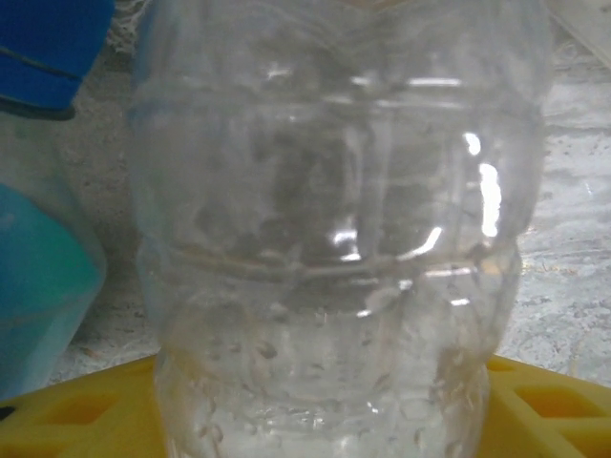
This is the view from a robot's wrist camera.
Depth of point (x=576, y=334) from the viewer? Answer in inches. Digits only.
4.8
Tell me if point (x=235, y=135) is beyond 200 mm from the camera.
No.
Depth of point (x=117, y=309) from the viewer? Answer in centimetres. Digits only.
10.6
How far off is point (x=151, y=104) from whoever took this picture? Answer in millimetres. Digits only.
94
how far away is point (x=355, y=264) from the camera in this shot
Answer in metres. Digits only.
0.096
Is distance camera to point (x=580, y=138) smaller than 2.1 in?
No.
